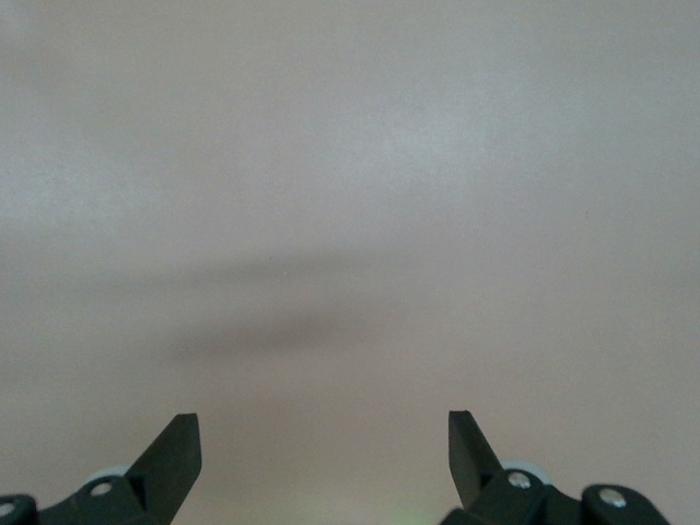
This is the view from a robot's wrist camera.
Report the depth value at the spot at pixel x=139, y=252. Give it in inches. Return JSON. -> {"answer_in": 24.4}
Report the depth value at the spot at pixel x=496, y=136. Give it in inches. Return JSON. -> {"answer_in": 22.8}
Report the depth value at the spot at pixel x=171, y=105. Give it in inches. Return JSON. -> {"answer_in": 23.0}
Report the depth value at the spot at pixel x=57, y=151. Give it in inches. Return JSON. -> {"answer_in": 23.5}
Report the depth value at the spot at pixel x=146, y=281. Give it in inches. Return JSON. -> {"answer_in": 24.7}
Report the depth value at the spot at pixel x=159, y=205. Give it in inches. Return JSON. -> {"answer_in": 23.9}
